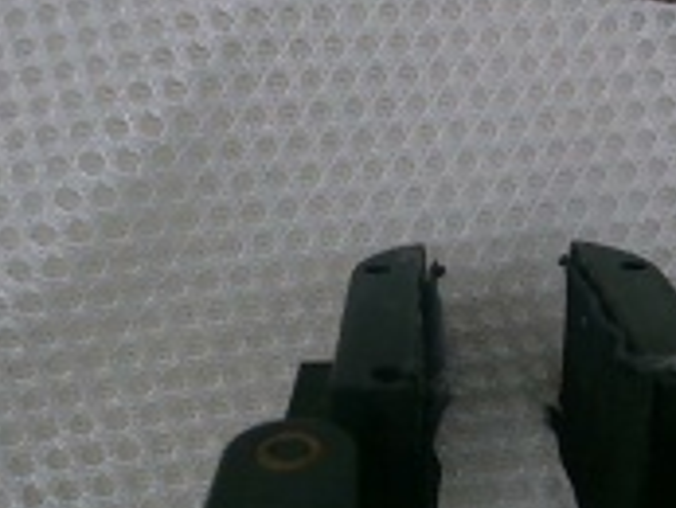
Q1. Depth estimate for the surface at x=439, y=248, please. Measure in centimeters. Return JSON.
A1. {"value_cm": 12.4}

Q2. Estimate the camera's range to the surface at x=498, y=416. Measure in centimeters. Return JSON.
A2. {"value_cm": 11.2}

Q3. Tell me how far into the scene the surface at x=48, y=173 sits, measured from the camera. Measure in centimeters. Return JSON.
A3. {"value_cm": 14.1}

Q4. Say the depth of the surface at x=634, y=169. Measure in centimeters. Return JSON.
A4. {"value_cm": 12.9}

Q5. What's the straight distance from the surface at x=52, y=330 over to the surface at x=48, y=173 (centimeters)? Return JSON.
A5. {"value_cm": 2.5}

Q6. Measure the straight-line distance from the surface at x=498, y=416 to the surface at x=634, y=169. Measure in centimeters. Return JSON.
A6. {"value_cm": 4.6}

